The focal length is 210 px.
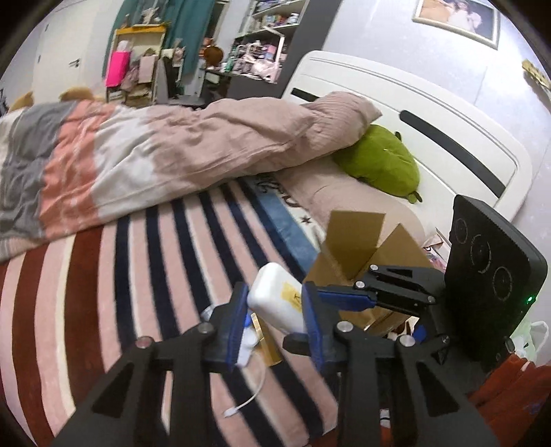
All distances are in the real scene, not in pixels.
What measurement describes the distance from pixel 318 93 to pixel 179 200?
104.4 centimetres

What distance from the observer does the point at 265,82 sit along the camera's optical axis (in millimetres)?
1165

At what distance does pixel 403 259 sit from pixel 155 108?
782 mm

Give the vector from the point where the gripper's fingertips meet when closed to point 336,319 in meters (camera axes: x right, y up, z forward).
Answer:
(0.029, -0.005, -0.042)

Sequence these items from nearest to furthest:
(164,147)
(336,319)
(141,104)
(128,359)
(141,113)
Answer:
(128,359) < (336,319) < (164,147) < (141,113) < (141,104)

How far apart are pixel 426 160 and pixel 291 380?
0.829m

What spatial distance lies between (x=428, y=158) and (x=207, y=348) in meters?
0.881

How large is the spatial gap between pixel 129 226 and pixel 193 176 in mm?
183

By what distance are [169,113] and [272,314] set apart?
2.159ft

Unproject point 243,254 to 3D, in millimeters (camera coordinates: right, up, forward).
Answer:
(-63, -44, 423)

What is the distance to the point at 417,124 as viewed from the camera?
2.035ft

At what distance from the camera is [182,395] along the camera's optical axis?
4.6cm

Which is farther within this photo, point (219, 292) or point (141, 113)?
point (141, 113)

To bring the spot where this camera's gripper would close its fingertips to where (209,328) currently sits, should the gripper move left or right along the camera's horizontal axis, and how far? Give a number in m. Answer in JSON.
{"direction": "left", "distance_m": 0.028}

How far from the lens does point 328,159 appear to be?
726 millimetres

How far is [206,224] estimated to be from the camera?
45.7cm

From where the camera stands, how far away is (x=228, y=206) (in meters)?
0.525

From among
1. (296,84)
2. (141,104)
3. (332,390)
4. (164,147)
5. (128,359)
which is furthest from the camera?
(141,104)

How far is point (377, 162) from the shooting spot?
0.615m

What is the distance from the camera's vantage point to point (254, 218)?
519 mm

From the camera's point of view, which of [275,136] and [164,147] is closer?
[164,147]

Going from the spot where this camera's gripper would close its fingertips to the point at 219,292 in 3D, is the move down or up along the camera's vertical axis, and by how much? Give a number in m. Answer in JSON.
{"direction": "down", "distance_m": 0.067}

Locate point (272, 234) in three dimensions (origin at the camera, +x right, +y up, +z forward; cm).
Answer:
(-0.4, -0.4, 49.5)

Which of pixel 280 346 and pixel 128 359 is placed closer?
pixel 128 359

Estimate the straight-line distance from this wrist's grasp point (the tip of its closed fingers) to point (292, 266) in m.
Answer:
0.311

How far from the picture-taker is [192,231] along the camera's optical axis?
16.81 inches

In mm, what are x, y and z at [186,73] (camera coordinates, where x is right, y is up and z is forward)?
(-1053, 1910, 1820)
